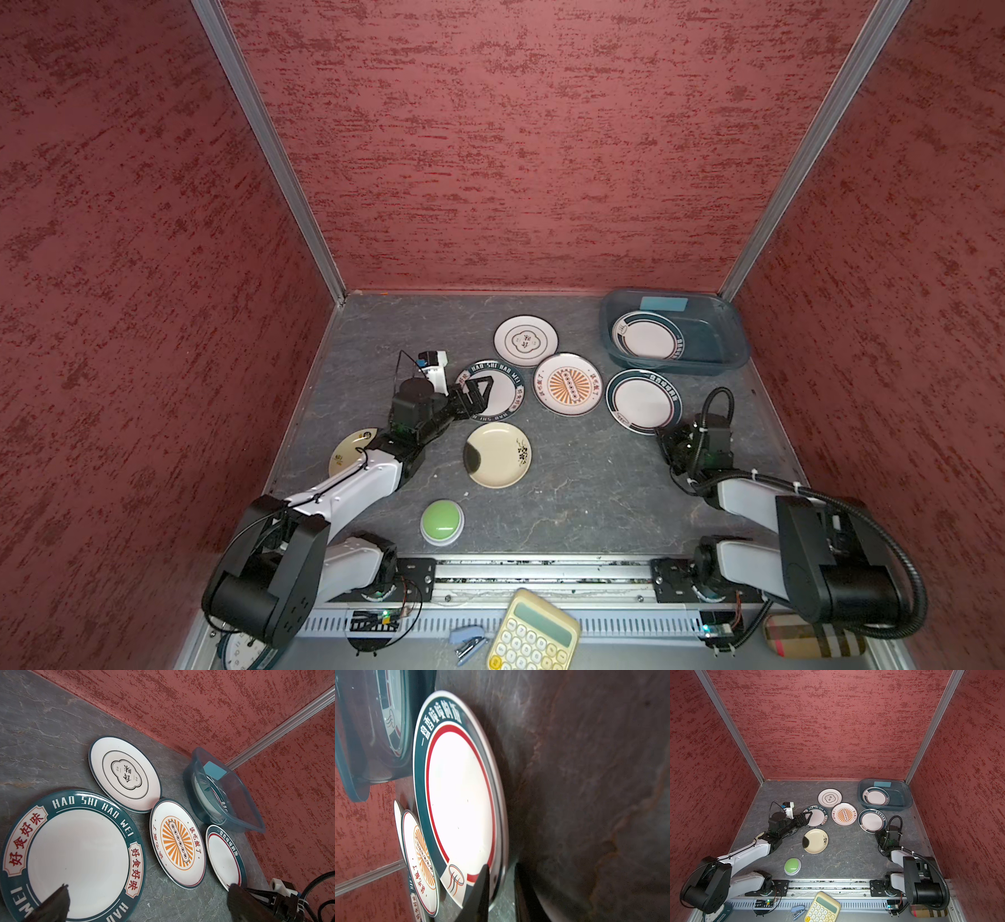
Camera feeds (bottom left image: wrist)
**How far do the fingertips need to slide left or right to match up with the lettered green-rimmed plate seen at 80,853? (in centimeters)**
9.0 centimeters to the left.

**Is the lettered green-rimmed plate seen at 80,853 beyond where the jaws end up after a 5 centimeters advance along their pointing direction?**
Yes.

